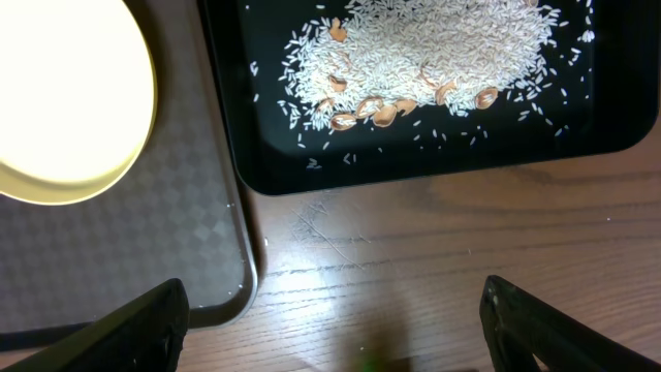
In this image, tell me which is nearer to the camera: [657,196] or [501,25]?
[501,25]

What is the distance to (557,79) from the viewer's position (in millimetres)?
245

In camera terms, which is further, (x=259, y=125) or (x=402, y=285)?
(x=402, y=285)

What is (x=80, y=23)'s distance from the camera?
0.253m

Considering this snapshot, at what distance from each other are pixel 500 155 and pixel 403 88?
0.298 ft

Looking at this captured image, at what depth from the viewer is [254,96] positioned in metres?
0.258

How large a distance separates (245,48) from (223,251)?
16.5 cm

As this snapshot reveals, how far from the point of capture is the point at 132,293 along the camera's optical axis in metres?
0.297

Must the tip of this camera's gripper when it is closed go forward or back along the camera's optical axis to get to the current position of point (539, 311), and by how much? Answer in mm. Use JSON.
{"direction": "back", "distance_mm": 22}

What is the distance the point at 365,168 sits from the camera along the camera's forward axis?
263 millimetres

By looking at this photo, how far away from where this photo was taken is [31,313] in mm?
306

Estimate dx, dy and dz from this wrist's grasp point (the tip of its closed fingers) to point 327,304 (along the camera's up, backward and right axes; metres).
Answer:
(-0.070, -0.197, 0.001)

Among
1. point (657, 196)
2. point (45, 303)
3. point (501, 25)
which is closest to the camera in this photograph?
point (501, 25)

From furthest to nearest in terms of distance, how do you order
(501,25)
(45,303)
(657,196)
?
(45,303), (657,196), (501,25)

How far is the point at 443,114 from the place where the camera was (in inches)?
9.94

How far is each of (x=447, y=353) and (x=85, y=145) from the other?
1.170 feet

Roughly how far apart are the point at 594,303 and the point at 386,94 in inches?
9.74

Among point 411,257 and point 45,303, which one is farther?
point 45,303

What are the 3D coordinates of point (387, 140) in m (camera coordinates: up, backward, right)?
(0.034, -0.259, 0.047)

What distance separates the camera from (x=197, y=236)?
0.283 meters

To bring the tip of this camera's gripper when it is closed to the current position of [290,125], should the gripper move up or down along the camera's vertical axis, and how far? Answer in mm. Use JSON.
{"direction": "up", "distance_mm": 80}

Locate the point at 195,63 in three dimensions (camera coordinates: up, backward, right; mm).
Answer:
(93, -256, -101)

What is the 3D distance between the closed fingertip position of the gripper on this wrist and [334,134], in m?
0.181

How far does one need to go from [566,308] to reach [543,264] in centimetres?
4.6

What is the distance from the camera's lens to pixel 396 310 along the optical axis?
0.950 feet

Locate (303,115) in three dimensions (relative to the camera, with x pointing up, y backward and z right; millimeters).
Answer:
(53, -259, -19)

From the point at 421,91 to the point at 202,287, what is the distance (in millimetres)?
243
